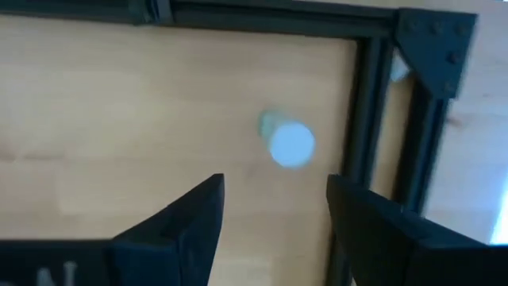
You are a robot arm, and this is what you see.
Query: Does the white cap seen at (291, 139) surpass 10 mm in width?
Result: yes
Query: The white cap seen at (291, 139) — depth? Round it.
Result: 6 in
